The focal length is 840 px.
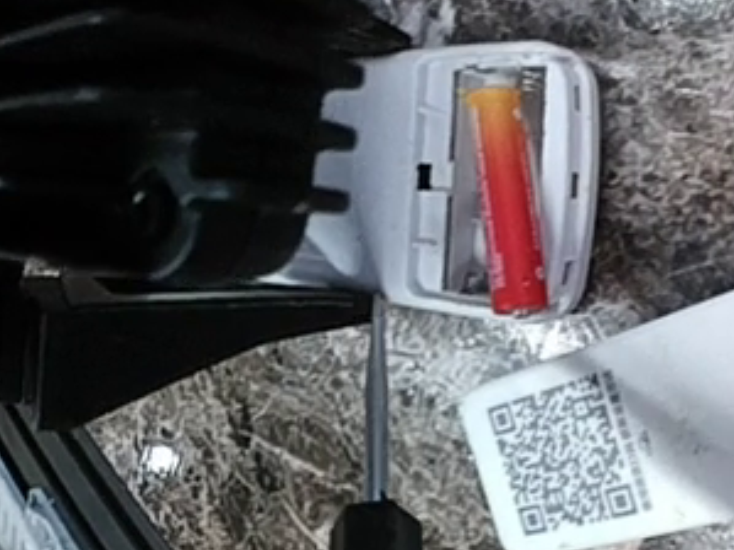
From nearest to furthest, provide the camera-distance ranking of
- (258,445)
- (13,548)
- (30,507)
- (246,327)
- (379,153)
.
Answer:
(246,327) < (379,153) < (258,445) < (30,507) < (13,548)

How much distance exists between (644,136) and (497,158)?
28mm

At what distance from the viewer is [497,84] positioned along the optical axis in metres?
0.159

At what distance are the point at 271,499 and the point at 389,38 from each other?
0.136 meters

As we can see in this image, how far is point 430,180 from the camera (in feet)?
0.554

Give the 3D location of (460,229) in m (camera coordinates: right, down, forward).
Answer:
(0.019, -0.009, 0.167)

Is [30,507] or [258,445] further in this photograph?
[30,507]

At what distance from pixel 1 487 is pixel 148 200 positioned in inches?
15.15

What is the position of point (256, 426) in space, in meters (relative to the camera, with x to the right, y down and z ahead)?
(-0.032, 0.043, 0.239)

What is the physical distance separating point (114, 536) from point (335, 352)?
156mm

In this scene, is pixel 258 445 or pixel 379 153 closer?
pixel 379 153

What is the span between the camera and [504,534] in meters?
0.153

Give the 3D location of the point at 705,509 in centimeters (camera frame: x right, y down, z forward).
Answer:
(5.5, 3.7, 12.4)

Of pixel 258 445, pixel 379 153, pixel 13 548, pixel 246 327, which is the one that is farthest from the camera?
pixel 13 548

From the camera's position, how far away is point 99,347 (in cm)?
13.0

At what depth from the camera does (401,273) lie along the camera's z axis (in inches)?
6.80

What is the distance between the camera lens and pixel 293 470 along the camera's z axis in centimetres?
22.9

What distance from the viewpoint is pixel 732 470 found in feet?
0.397

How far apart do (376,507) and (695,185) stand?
8.3 cm

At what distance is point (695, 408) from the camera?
0.125m

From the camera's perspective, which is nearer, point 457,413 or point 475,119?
point 475,119

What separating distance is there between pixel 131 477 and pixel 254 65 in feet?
0.864

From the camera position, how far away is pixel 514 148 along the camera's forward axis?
0.155 meters
